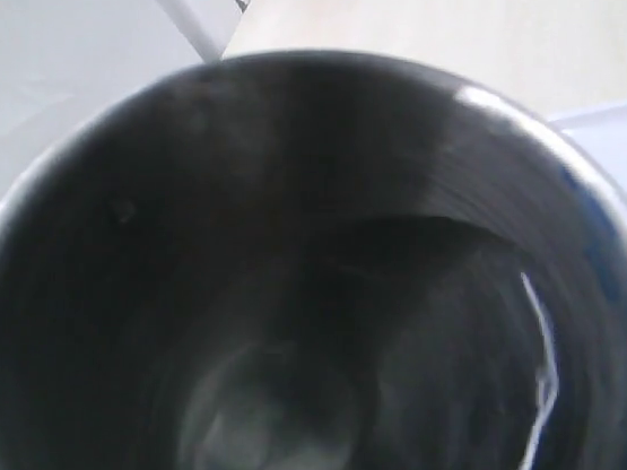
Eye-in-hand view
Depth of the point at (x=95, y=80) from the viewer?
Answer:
62 centimetres
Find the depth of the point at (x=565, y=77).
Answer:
44 centimetres
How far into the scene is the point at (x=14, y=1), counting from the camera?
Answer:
55 centimetres
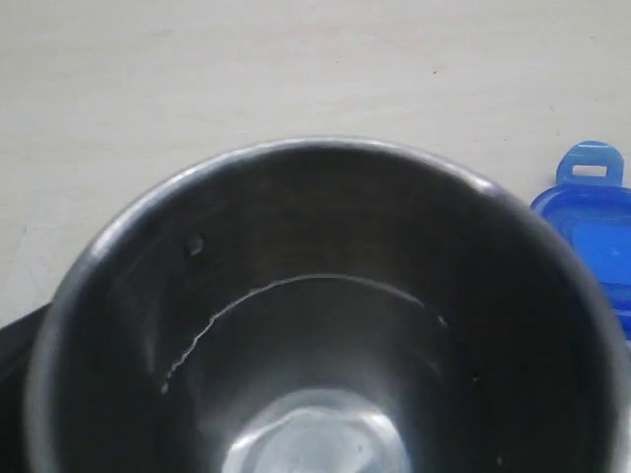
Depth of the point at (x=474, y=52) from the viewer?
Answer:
37 centimetres
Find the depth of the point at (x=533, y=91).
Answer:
33 centimetres
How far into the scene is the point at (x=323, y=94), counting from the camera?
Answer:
33 centimetres
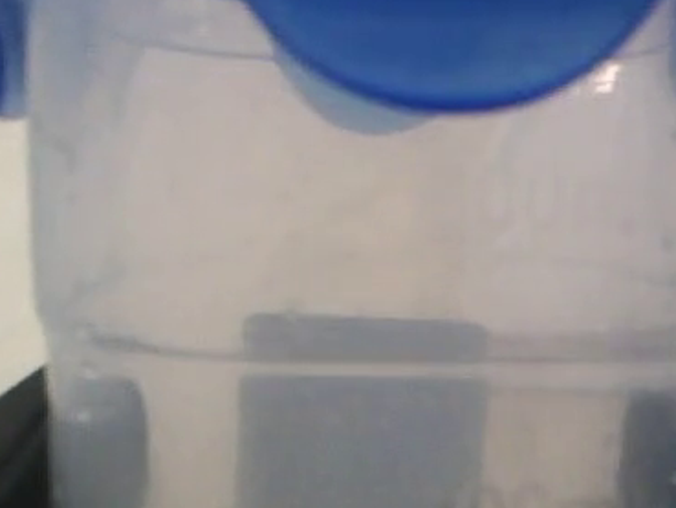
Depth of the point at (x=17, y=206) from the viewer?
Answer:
46 centimetres
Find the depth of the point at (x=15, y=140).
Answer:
54 centimetres
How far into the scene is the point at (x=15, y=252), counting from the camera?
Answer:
42 centimetres
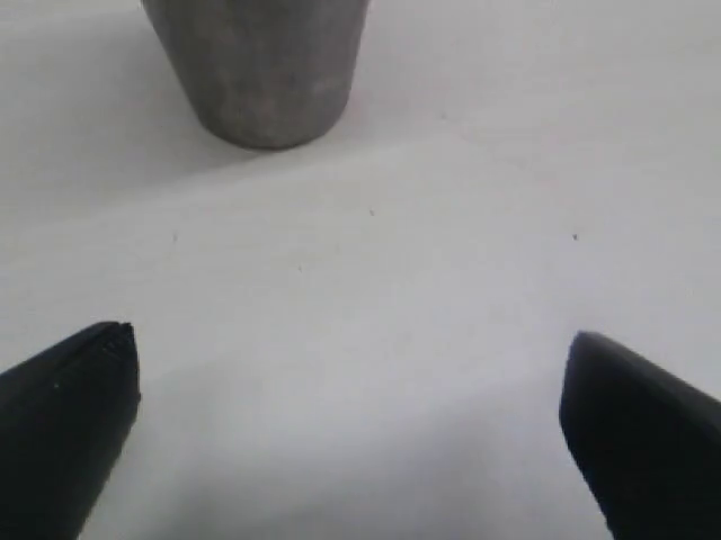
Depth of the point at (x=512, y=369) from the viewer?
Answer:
17 centimetres
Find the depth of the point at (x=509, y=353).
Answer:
18 centimetres
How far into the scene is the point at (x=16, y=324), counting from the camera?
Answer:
17 centimetres
